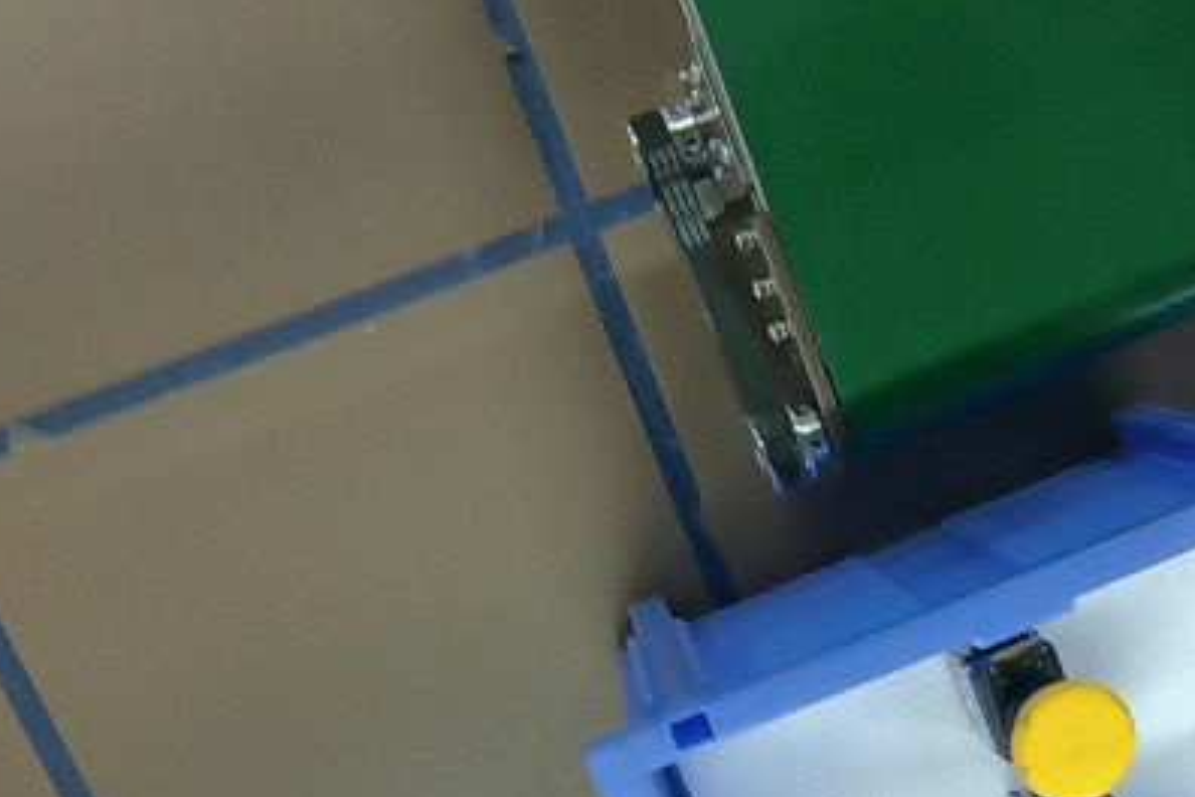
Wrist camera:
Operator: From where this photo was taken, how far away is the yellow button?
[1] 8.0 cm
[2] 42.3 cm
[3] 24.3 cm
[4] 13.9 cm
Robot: [2] 42.3 cm
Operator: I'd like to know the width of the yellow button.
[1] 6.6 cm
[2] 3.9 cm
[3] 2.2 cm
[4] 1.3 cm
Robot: [2] 3.9 cm
